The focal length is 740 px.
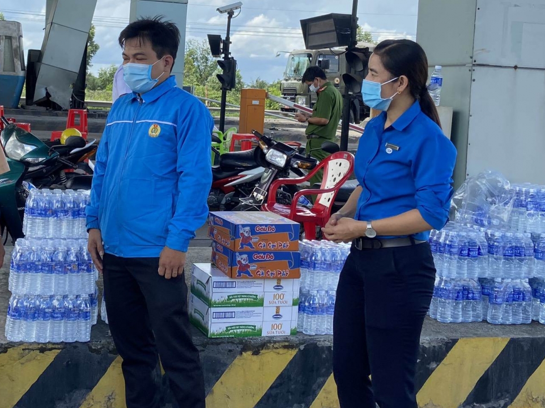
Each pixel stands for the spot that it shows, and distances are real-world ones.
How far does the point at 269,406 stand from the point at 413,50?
204 centimetres

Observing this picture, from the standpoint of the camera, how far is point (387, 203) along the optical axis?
3023 millimetres

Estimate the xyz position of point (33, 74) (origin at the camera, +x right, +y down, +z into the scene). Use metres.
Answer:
(-7.64, -4.13, 22.80)

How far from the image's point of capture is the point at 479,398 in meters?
4.36

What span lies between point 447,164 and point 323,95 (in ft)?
19.2

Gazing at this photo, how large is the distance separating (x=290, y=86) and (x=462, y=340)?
96.9 ft

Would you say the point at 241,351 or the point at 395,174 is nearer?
the point at 395,174

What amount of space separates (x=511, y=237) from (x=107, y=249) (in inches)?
100

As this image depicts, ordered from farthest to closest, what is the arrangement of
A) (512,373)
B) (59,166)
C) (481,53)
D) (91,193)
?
(59,166) > (481,53) > (512,373) > (91,193)

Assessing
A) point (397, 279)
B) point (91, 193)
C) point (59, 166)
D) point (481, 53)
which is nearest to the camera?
point (397, 279)

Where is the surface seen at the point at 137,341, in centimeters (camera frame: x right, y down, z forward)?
(-62, 62, 341)

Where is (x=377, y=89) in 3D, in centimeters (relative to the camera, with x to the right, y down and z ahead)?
(42, -47, 304)

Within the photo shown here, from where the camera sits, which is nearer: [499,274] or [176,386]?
[176,386]

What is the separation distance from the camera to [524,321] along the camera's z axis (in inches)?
185

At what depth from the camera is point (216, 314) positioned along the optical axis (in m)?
3.87

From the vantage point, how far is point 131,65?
3101 millimetres

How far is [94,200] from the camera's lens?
3398mm

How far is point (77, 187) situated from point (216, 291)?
3.52 meters

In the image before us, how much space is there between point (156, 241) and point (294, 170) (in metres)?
5.06

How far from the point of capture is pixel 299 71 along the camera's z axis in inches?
1332

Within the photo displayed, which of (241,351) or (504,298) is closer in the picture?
(241,351)

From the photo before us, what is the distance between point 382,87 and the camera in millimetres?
3021

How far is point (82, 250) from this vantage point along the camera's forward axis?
12.3ft
